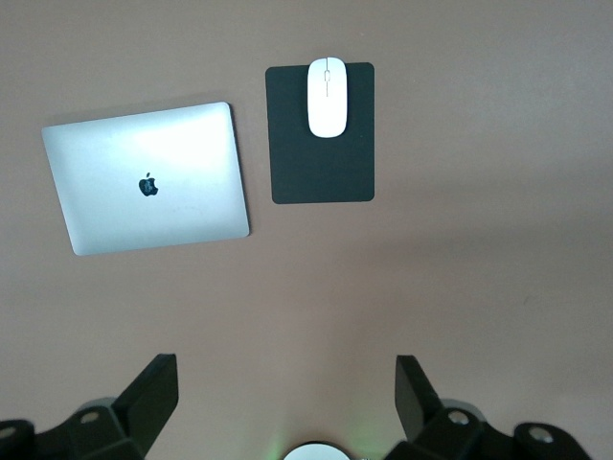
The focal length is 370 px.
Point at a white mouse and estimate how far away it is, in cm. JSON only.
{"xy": [327, 83], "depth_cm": 54.3}
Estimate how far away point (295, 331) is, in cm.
65.5
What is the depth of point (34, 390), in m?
0.696
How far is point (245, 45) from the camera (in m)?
0.554
